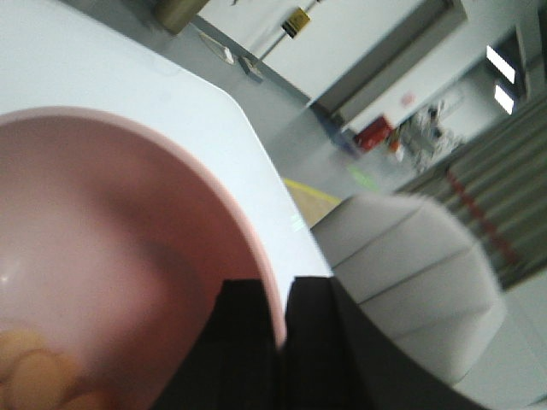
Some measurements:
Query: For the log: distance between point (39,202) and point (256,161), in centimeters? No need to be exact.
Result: 62 centimeters
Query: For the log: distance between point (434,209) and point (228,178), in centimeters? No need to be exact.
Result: 70 centimeters
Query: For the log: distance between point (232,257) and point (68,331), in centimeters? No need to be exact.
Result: 7 centimeters
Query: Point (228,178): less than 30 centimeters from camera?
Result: no
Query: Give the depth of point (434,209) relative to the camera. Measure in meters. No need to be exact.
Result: 1.12 meters
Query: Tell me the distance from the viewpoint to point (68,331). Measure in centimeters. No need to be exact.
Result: 15 centimeters
